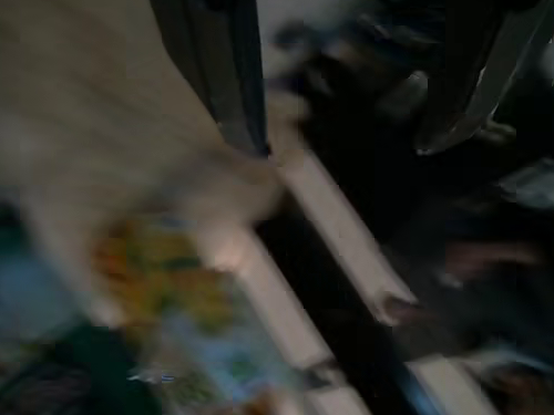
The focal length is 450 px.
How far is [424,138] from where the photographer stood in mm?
106

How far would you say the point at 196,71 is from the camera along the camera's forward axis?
0.08 metres

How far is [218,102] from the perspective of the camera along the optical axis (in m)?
0.08

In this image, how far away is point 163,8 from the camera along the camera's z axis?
0.07 metres

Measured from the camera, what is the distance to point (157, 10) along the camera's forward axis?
0.08 m

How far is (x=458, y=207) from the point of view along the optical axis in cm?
85.7

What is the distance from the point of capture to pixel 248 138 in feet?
0.31

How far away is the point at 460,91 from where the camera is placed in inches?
3.10

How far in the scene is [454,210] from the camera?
0.86 metres
